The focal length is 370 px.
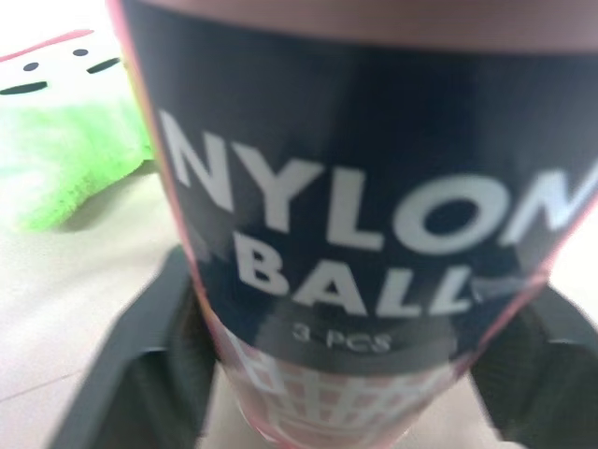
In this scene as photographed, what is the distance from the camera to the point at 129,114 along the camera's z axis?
0.139m

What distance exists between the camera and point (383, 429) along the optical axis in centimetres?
6.7

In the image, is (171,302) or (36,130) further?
(36,130)

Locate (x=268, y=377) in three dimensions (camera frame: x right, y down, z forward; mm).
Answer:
(-5, 25, 60)

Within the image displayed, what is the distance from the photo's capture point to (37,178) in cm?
12.3

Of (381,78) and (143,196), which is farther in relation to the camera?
(143,196)

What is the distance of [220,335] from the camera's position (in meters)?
0.063

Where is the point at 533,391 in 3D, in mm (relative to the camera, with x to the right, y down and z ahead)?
(40, 29, 62)

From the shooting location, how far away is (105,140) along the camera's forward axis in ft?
0.441

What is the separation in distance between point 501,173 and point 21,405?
117 millimetres

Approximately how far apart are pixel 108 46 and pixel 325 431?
0.149 metres

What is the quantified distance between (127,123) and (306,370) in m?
0.121

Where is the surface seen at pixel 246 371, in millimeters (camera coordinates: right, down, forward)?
(-9, 26, 63)

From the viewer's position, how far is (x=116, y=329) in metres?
0.061

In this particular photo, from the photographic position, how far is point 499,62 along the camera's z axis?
0.032m

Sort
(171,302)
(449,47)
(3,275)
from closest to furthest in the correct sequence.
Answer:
(449,47) → (171,302) → (3,275)

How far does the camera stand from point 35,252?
126mm

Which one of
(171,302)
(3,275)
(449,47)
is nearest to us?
(449,47)

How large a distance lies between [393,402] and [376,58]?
0.176 ft

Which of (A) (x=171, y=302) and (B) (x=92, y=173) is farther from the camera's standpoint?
(B) (x=92, y=173)

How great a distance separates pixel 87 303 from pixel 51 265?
0.075 feet

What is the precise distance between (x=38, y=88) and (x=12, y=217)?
4.4cm

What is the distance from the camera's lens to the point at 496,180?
0.130 feet
